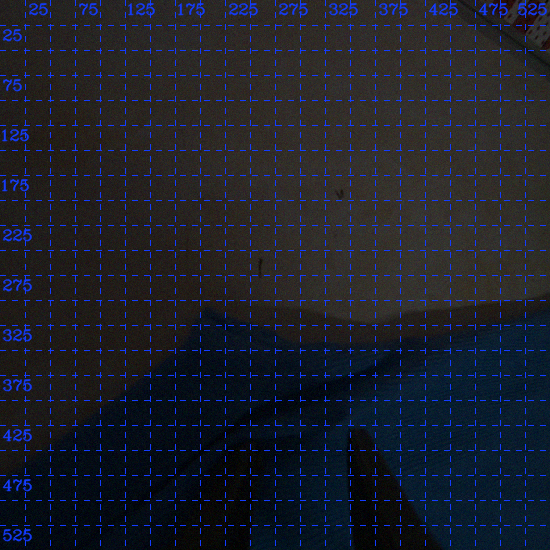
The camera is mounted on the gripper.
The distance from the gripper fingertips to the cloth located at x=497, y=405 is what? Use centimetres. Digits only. 12.0
